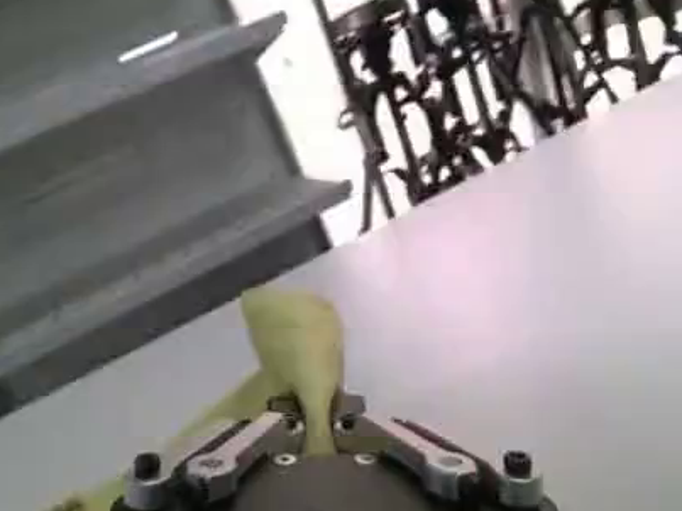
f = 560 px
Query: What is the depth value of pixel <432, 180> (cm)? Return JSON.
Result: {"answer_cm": 136.5}
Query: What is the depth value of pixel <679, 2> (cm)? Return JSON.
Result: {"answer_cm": 164.8}
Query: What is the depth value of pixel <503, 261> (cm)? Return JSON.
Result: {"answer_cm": 45.3}
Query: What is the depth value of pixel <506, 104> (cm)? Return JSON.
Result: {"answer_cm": 169.5}
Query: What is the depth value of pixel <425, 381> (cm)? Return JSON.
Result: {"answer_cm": 34.0}
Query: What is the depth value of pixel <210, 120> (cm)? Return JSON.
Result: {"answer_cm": 139.2}
